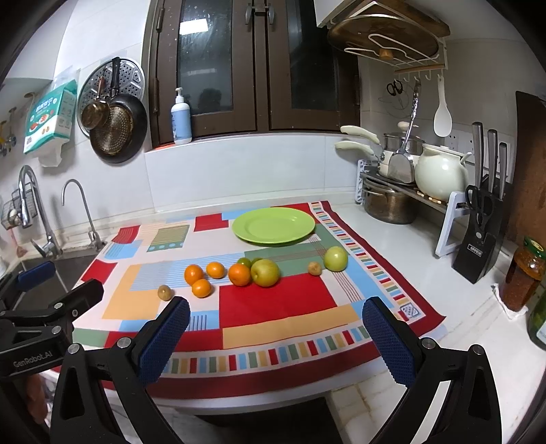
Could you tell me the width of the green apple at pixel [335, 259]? Around 1.9 inches across.
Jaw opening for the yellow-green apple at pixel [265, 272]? I'd estimate 2.0 inches.
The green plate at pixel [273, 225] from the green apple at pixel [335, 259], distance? Somewhere around 9.5 inches.
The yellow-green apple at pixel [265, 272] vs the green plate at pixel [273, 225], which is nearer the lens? Going with the yellow-green apple.
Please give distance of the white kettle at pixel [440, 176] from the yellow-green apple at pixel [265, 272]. Just about 17.5 inches.
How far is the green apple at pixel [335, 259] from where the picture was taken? Its depth is about 15.1 inches.
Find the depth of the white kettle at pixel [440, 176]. Around 14.3 inches.
